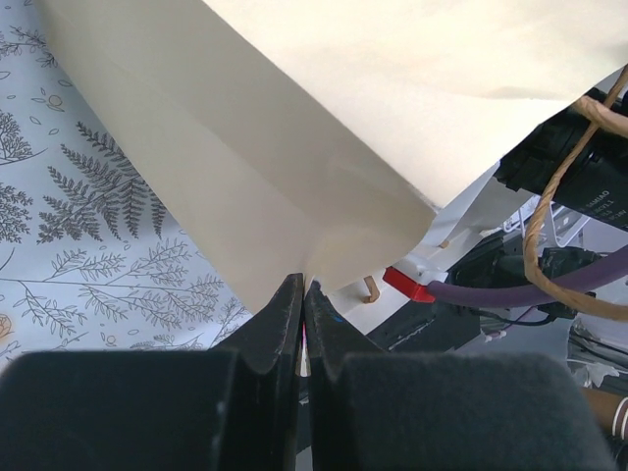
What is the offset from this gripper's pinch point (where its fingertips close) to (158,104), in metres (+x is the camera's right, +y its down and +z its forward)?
(-0.063, -0.076, 0.016)

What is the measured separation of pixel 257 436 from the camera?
49mm

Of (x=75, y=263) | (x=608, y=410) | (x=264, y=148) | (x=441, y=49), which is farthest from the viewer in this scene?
(x=608, y=410)

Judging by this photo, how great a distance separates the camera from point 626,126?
154 mm

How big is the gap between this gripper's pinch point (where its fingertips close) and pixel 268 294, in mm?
22

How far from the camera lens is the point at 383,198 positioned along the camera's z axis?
0.10 metres

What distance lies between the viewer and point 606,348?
73.6cm

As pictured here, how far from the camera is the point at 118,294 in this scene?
29.8 centimetres

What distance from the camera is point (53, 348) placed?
0.28 m

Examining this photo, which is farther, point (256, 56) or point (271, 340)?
point (256, 56)

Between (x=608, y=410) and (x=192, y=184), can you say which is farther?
(x=608, y=410)

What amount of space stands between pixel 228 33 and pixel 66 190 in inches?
8.64

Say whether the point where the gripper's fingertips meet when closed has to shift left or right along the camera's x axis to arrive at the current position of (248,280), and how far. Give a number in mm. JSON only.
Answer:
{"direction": "left", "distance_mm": 24}

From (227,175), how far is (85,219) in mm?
185

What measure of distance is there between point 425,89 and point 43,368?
0.10m

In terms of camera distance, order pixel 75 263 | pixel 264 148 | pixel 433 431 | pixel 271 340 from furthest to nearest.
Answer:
pixel 75 263 → pixel 264 148 → pixel 271 340 → pixel 433 431

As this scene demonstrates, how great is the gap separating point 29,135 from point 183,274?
146 mm

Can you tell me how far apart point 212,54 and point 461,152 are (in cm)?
8.4

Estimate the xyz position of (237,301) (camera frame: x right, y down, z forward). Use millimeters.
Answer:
(-63, 58, 355)

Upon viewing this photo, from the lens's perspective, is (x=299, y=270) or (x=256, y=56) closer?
(x=256, y=56)

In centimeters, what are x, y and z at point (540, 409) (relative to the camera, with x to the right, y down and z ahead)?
(1.8, 1.3, 3.0)

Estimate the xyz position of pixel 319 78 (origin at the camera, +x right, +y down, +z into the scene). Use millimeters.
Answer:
(4, -44, 104)

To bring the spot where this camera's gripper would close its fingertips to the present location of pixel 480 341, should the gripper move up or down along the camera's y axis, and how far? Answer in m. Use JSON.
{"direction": "down", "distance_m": 0.139}

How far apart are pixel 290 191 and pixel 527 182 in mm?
134

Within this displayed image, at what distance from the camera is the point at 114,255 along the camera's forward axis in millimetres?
294

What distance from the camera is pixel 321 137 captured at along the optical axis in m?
0.11

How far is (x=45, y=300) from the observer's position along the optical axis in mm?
272
